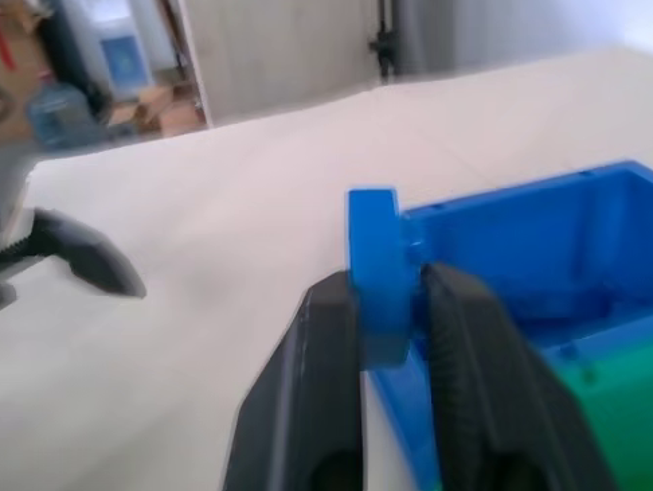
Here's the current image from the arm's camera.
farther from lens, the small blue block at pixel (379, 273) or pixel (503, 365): the small blue block at pixel (379, 273)
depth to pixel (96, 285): 26.4cm
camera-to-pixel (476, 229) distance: 26.4cm
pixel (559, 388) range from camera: 6.5cm
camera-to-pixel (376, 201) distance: 10.4cm
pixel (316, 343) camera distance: 7.2cm
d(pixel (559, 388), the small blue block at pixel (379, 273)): 3.8cm
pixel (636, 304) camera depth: 27.3cm
